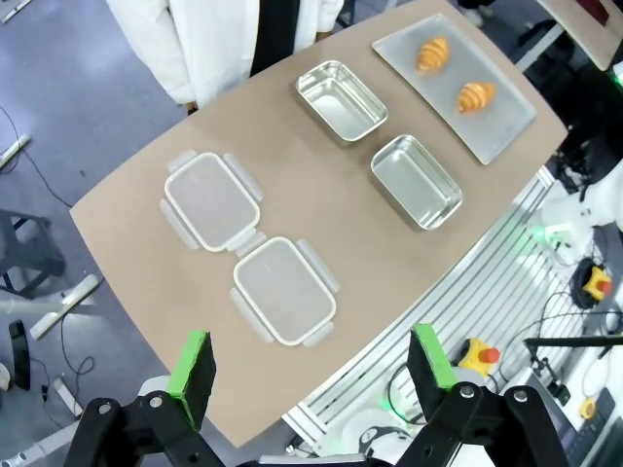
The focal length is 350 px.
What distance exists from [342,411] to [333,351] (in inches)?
8.67

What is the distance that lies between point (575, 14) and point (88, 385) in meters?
3.110

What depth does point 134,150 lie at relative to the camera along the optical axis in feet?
5.148

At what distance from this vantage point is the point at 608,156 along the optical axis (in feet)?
5.659

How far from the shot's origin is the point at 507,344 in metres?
0.828

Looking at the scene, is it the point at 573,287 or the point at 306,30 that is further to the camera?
the point at 573,287

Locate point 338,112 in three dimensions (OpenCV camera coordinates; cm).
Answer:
(5.9, -27.6, 73.7)

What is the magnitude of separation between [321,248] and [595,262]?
924 mm

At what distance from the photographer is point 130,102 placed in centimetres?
161.4

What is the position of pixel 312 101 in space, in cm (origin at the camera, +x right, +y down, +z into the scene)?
(0.4, -30.1, 73.7)

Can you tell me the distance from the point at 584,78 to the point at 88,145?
3.219 meters

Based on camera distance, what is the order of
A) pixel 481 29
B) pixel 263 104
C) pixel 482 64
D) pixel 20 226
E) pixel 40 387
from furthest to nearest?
1. pixel 481 29
2. pixel 20 226
3. pixel 40 387
4. pixel 482 64
5. pixel 263 104

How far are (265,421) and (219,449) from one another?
939 millimetres

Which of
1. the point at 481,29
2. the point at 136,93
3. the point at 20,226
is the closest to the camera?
the point at 20,226

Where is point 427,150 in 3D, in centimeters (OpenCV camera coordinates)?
(26.1, -19.9, 74.8)

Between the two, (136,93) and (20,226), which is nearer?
(20,226)

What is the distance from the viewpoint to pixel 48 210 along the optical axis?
57.41 inches

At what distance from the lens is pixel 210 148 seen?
2.260 feet

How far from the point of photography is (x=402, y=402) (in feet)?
2.484

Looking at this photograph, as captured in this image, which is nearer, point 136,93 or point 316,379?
point 316,379

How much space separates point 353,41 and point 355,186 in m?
0.399

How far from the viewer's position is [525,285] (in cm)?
86.7

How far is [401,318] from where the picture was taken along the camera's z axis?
2.641 ft
